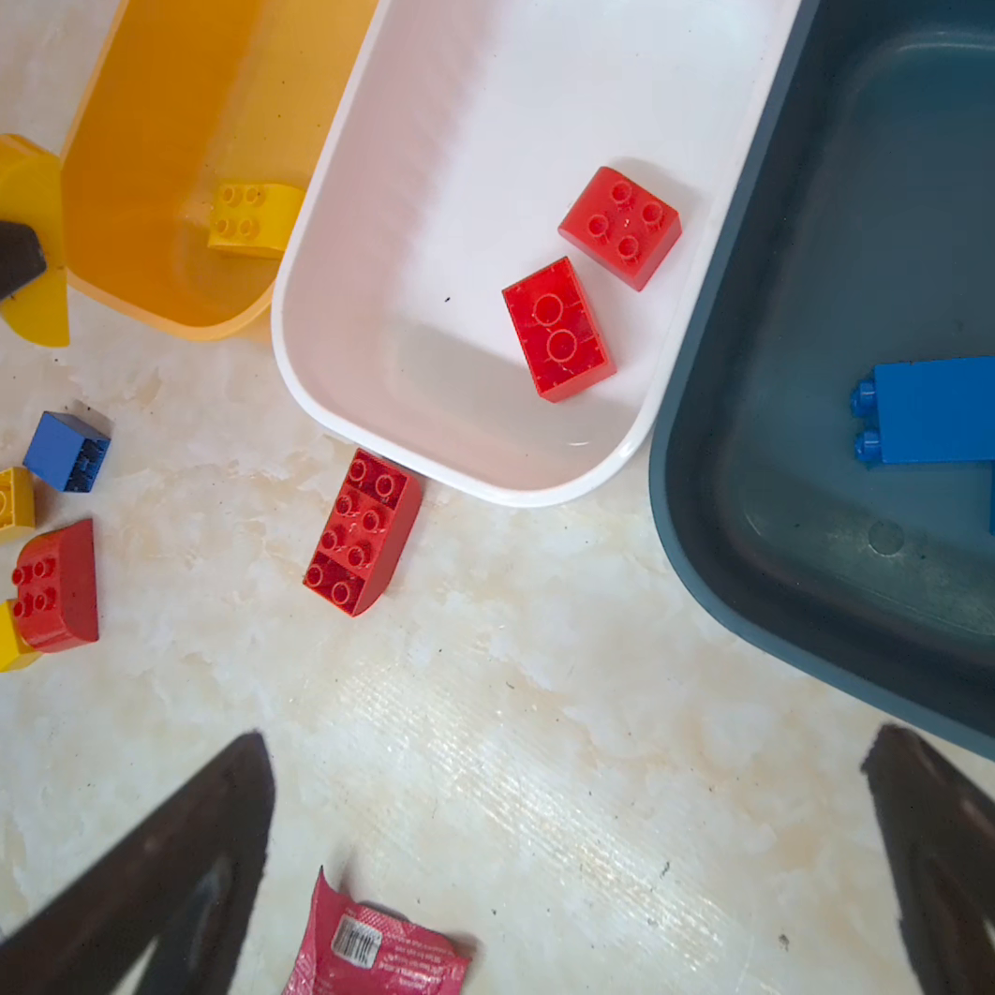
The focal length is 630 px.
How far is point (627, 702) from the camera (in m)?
0.26
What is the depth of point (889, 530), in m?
0.23
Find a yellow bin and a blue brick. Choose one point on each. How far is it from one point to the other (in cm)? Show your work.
Yellow bin: pixel (240, 28), depth ~ 36.2 cm
Blue brick: pixel (933, 407), depth ~ 20.7 cm
Offset across the image ~ 37.0 cm
Depth offset = 36.2 - 20.7 = 15.5 cm
Distance = sqrt(offset across the image**2 + depth offset**2) = sqrt(37.0**2 + 15.5**2) = 40.1 cm
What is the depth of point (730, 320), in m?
0.23
